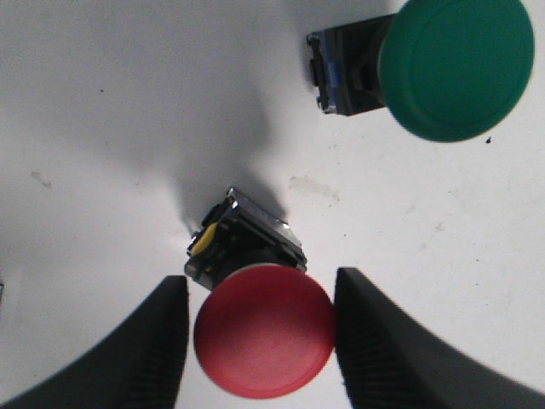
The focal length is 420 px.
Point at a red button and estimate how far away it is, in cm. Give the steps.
Position in the image: (266, 323)
Edges: (194, 332), (335, 332)
Size in pixels = 335 - 194 = 141 px
Physical size ≈ 3.7 cm
Distance = focal length · physical size / size in pixels = 420 · 3.7 / 141 = 11.0 cm
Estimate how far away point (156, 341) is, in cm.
8.4
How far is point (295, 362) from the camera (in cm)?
11.1
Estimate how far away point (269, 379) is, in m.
0.112
